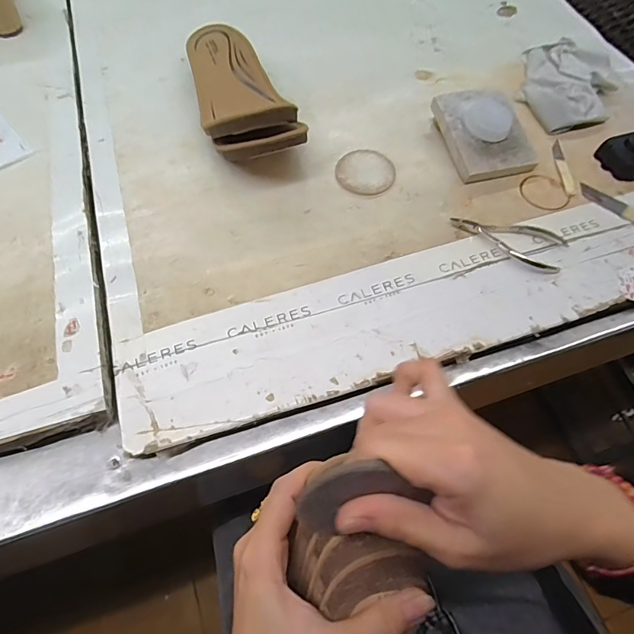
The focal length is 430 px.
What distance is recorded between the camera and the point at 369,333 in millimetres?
354

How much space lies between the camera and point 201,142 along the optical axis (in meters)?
0.449

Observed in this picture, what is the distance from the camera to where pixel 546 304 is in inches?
14.41

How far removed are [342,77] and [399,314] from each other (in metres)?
0.313

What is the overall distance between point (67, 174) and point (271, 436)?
0.324m

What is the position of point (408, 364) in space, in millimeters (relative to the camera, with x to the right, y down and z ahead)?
(51, 27, 245)

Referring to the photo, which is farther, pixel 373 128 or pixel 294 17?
pixel 294 17

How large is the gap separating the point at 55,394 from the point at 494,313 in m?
0.348

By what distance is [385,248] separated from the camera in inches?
15.53

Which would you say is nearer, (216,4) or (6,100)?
(6,100)

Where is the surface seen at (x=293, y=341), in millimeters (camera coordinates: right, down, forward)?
(-19, 19, 350)

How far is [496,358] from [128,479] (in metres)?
0.305

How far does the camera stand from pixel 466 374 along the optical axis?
1.186 feet

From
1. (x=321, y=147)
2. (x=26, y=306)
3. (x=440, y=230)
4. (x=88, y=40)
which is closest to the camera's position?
(x=26, y=306)

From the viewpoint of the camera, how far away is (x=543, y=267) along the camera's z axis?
1.246 ft

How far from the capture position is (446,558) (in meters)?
0.192

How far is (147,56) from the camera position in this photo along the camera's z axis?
518 mm

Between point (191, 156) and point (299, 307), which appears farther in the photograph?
point (191, 156)

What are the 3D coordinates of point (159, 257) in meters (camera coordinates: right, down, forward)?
(-0.140, -0.053, 0.385)

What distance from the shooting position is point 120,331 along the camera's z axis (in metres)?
0.352

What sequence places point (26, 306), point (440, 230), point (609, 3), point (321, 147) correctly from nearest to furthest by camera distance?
1. point (26, 306)
2. point (440, 230)
3. point (321, 147)
4. point (609, 3)

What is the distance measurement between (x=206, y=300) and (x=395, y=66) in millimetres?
371

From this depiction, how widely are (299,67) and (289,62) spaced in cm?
1.6
